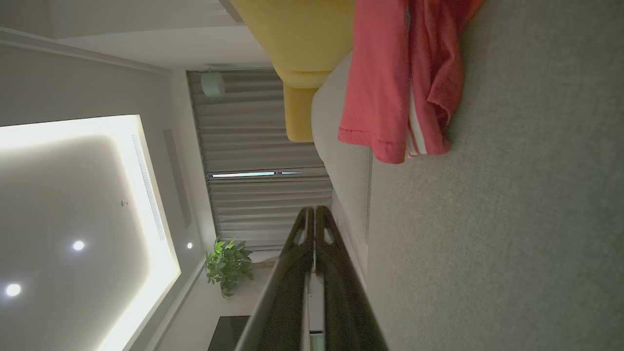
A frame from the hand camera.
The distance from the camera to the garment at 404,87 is 17 centimeters.
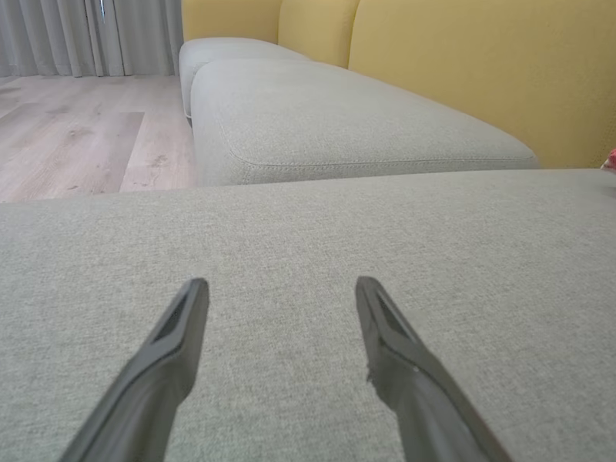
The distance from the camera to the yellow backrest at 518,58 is 76 centimeters.
